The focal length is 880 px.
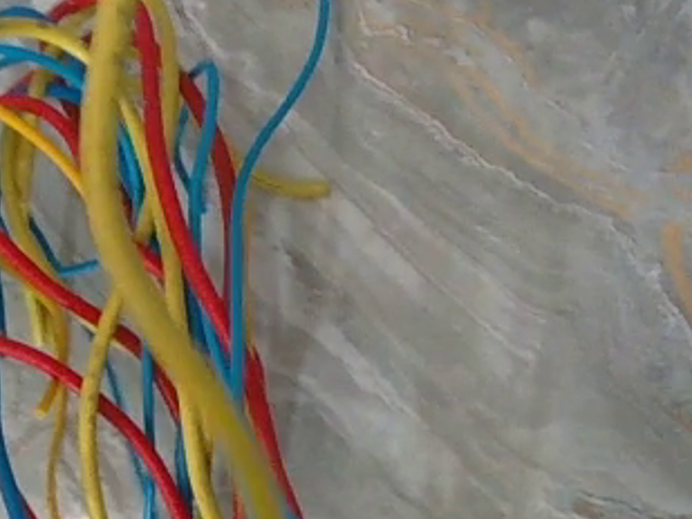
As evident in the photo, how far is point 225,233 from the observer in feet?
0.57

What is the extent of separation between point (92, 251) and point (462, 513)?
9.2cm

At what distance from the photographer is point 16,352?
0.565 feet

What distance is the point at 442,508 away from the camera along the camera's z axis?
0.16 meters

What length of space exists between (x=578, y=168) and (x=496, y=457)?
0.175 ft

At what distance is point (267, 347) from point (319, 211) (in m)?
0.03

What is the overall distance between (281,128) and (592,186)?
6.0cm

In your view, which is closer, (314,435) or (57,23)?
(314,435)

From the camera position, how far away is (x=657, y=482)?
0.504ft

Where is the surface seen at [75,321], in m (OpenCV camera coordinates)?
(-0.059, 0.013, 0.184)

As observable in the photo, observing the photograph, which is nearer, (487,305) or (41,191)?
(487,305)

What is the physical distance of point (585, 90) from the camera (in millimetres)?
163

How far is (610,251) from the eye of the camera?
0.16 metres

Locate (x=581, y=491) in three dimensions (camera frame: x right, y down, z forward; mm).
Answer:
(40, 40, 157)

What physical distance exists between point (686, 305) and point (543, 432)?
0.03m

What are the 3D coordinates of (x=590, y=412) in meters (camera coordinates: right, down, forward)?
(0.041, 0.026, 0.158)

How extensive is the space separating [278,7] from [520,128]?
55 millimetres

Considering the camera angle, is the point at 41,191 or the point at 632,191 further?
the point at 41,191

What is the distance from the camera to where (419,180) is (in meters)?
0.17

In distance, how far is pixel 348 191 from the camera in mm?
172

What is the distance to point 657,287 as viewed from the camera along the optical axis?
157 mm
